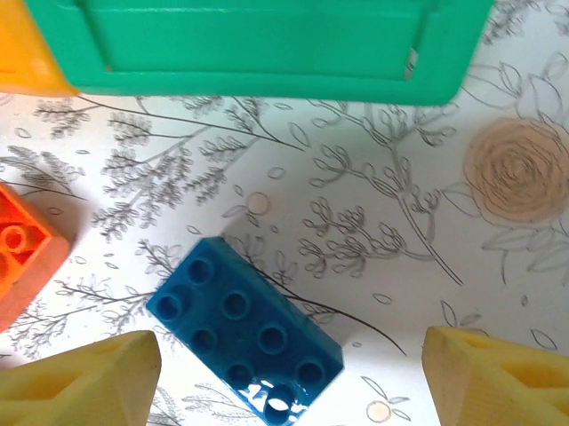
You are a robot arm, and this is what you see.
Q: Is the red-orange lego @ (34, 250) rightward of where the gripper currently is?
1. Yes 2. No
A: 2
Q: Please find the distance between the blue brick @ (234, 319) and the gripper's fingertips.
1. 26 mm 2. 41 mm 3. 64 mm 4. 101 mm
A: 1
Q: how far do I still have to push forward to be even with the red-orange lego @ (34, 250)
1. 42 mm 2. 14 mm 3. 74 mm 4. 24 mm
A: 1
